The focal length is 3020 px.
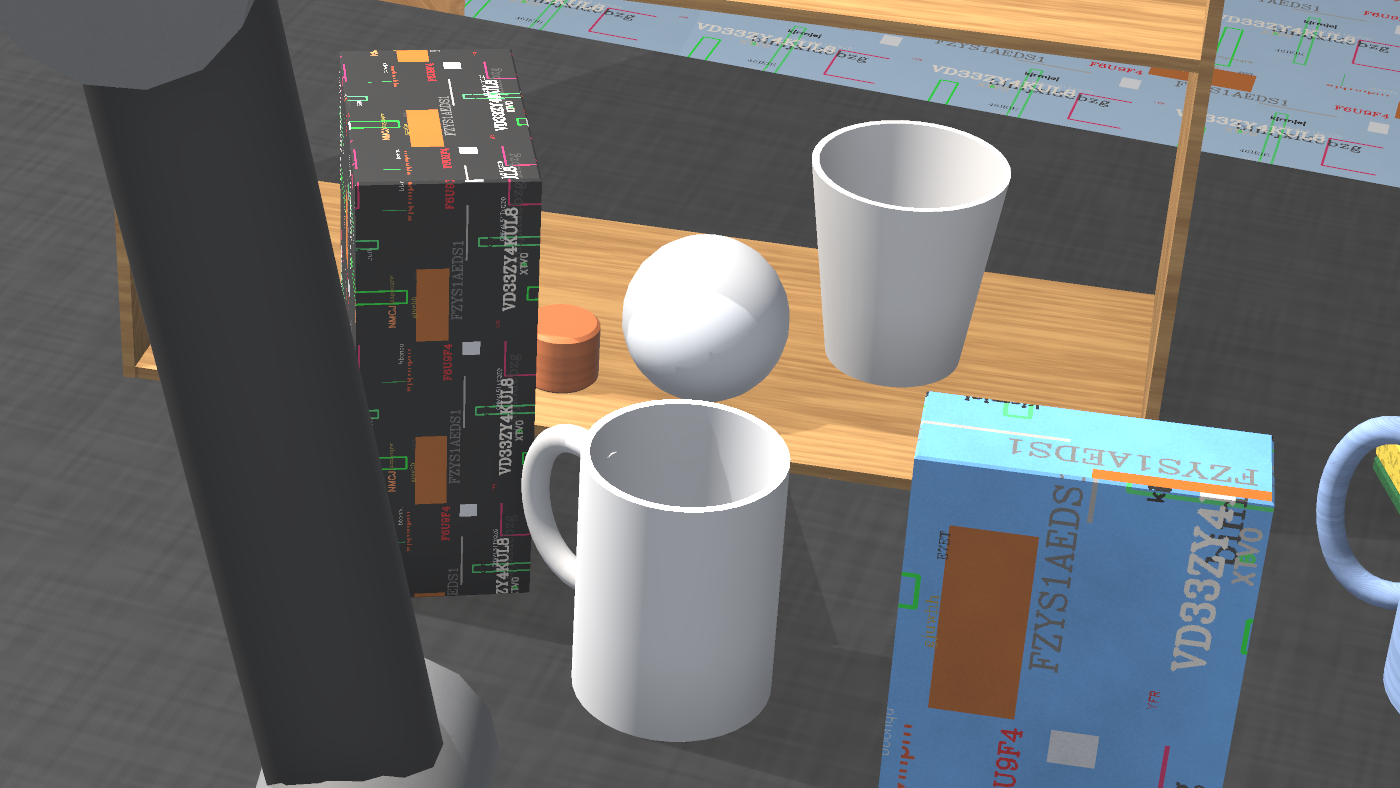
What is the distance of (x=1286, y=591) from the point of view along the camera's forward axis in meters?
1.126

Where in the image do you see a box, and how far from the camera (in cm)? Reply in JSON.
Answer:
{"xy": [444, 302], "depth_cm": 102.9}

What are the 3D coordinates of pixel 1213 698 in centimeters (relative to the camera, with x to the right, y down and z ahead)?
(15.1, 8.9, 88.5)

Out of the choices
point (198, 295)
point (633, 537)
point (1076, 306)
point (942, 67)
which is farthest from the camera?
point (942, 67)

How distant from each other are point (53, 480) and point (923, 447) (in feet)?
1.373

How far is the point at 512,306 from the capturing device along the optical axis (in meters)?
1.034

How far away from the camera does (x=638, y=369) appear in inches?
48.35

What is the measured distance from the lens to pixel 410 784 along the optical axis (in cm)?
79.8

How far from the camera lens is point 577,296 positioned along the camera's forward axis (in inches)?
50.25

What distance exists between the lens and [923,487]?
0.864 m

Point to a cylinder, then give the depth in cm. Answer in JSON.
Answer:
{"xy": [567, 348], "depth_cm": 119.6}

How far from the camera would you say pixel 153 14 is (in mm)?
668

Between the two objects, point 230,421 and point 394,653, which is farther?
point 394,653

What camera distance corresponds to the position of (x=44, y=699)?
40.55 inches

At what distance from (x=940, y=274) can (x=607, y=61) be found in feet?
1.136

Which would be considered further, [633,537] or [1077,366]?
[1077,366]

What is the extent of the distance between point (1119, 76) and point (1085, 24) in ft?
8.351

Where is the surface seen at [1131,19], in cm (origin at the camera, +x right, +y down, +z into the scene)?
(15.5, -13.5, 108.5)

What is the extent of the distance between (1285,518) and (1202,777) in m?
0.287
